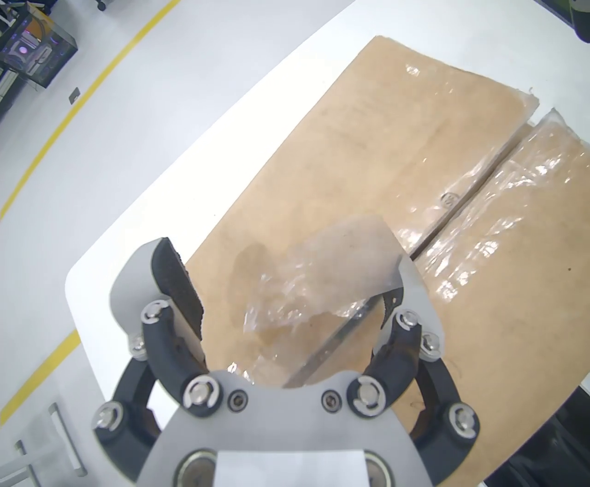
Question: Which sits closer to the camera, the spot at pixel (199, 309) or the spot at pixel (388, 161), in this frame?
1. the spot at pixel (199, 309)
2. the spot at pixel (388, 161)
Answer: 1

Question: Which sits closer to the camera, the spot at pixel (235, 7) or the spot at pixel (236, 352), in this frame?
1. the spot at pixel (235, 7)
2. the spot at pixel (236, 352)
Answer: 2

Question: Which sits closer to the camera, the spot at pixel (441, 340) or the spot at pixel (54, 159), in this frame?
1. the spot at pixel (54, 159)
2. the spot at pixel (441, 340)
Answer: 2

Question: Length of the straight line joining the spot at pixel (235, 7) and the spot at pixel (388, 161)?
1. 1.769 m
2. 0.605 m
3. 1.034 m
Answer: 1

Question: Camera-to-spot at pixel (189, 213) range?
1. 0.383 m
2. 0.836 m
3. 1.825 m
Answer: 1

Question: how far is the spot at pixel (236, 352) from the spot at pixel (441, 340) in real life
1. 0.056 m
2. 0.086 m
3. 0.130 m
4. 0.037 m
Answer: 3

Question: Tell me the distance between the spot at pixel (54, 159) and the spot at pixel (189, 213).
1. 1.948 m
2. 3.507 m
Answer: 1

